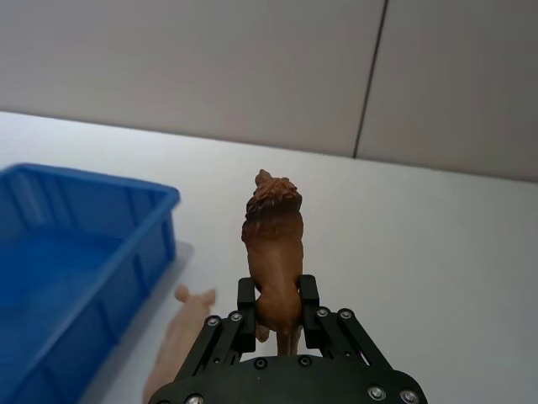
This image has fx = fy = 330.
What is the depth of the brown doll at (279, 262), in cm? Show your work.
Actual size ≈ 2.7 cm
Edges: (248, 262), (302, 262)
Apparent size = 302 − 248 = 54 px
Depth = focal length × actual size / apparent size = 330 × 2.7 / 54 = 16.5 cm
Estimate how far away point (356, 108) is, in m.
0.503
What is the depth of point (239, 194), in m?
0.437
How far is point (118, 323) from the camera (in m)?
0.248
